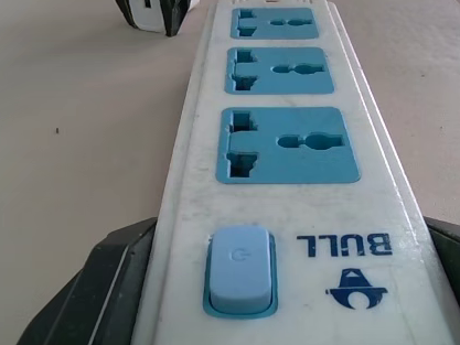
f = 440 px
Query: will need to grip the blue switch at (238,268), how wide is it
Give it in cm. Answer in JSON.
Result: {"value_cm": 1.2}
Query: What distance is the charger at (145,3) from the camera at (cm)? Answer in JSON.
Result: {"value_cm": 23.8}
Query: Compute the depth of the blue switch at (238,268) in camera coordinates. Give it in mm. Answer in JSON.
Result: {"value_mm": 75}
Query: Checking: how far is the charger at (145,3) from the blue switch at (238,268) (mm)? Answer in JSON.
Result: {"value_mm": 210}
